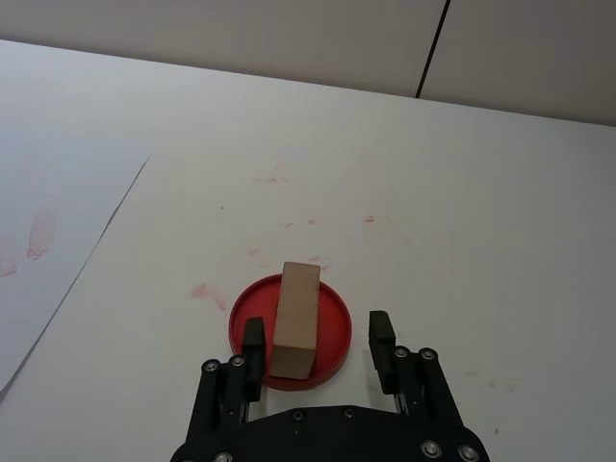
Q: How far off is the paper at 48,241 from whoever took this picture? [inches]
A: 9.6 in
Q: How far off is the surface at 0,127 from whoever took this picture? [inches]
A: 11.8 in
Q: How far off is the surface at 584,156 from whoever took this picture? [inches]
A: 15.7 in
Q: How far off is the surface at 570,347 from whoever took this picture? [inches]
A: 9.3 in
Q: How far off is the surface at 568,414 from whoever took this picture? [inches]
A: 8.1 in
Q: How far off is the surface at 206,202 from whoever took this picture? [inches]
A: 11.1 in
